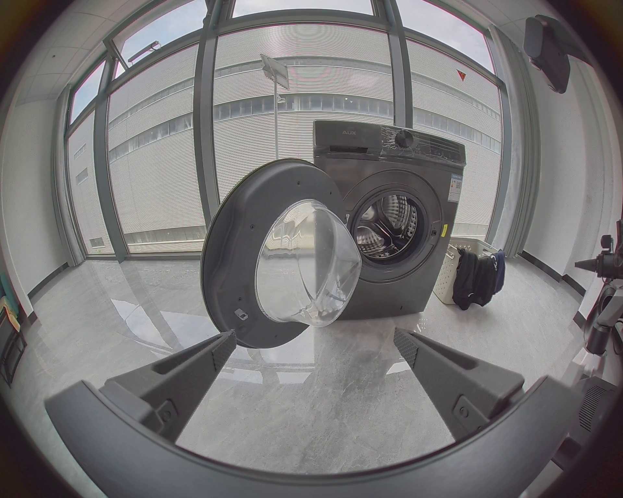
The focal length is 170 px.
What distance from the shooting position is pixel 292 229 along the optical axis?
0.315 metres

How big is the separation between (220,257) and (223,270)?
0.020 m

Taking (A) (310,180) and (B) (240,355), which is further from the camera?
(B) (240,355)

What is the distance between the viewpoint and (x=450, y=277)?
0.769m

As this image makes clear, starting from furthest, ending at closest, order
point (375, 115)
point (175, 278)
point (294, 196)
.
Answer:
point (175, 278) → point (375, 115) → point (294, 196)

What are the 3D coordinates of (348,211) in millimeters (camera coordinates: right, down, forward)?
(128, -127, 568)

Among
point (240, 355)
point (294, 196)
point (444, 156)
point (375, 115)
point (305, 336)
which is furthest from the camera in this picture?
point (375, 115)

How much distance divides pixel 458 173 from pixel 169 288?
1.787 meters

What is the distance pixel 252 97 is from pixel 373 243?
1.318 meters

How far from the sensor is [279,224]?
29.8cm

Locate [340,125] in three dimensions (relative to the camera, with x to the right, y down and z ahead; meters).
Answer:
(0.091, -0.380, 0.443)

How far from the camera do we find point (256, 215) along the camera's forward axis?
0.254 metres

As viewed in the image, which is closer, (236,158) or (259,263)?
(259,263)

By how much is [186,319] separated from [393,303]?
1.094 metres

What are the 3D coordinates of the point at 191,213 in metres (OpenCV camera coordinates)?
(-1.045, -0.312, 1.270)

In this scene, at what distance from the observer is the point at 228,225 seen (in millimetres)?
231

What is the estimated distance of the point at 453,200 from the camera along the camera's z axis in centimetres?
52.9

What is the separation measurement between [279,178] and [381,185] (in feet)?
1.291

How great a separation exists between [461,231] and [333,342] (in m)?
1.823

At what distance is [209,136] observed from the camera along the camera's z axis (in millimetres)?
1009

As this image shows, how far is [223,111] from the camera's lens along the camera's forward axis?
97.3 centimetres

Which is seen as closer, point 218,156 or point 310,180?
point 310,180

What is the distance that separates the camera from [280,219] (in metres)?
0.298
